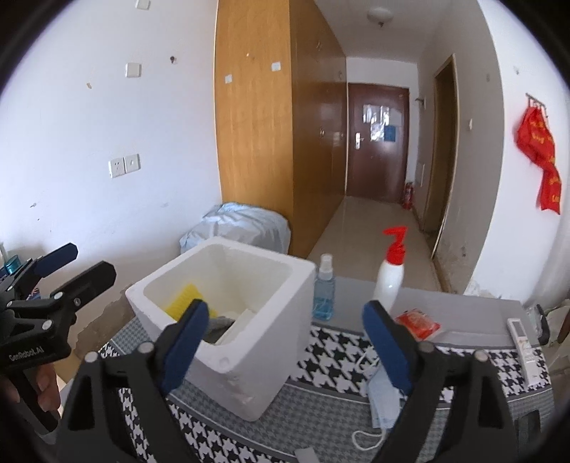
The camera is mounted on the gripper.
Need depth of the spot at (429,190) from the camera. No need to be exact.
214 cm

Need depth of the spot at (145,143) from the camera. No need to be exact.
89 cm

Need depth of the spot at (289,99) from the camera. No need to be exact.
110 cm

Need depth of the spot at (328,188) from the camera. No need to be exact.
237 cm

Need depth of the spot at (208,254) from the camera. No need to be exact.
31 cm

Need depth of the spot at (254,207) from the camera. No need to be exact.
150 cm

